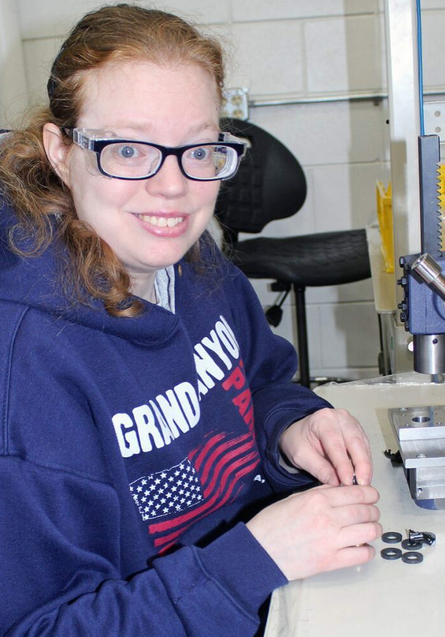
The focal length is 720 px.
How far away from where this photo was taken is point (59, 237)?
2.78ft

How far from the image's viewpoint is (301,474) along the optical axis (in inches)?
40.3

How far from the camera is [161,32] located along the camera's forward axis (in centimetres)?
88

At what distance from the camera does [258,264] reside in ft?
7.82

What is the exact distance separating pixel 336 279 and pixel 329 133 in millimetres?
807

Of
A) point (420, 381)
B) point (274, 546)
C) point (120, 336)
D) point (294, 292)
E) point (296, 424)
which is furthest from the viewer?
point (294, 292)

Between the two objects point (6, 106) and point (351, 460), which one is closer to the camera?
point (351, 460)

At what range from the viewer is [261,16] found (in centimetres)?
280

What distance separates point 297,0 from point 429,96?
64 centimetres

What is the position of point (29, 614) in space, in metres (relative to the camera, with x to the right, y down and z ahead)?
(-0.18, 0.28, 0.69)

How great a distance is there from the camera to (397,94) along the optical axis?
1.26 m

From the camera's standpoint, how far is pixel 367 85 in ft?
9.30

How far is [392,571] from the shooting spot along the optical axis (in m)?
0.71

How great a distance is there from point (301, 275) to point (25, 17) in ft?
5.12

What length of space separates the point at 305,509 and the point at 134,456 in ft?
0.70

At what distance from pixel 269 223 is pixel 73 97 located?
2.11m

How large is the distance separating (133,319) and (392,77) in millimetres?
714

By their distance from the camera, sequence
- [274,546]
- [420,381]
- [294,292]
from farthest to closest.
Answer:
[294,292] → [420,381] → [274,546]

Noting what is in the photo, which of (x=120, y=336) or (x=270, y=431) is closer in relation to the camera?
(x=120, y=336)

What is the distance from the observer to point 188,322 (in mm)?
1039

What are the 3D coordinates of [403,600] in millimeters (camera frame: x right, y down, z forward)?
(166, 259, 661)

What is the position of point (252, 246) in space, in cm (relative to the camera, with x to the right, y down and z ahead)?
(11, -26, 264)
